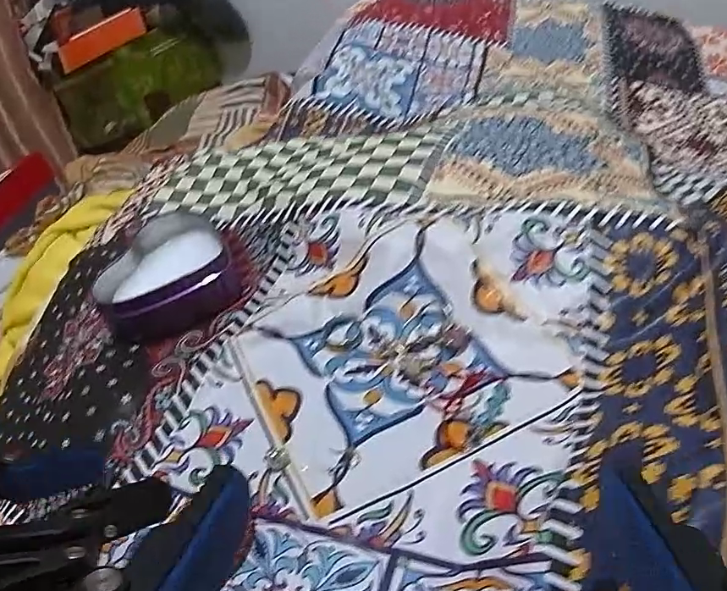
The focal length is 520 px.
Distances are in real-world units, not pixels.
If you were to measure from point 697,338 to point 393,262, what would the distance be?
0.168 metres

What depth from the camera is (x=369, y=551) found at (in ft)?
0.604

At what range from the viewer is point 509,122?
43.0cm

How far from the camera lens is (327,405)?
246 mm

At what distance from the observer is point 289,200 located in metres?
0.365

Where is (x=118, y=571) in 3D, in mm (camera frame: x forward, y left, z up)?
(74, 43, -46)

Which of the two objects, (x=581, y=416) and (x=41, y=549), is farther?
(x=581, y=416)

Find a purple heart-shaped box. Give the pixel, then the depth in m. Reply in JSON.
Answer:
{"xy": [167, 280], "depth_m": 0.322}

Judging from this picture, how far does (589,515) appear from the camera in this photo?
0.154 m

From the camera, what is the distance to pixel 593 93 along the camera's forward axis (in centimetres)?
56.9

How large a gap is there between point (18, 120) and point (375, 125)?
1.560m

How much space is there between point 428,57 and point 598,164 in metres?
0.382

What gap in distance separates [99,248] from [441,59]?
505mm

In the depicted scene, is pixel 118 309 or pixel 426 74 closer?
pixel 118 309

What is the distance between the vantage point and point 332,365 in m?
0.267

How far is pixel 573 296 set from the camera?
10.18 inches

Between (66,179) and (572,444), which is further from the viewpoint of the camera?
(66,179)

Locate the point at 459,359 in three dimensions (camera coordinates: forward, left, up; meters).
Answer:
(0.259, -0.048, -0.032)
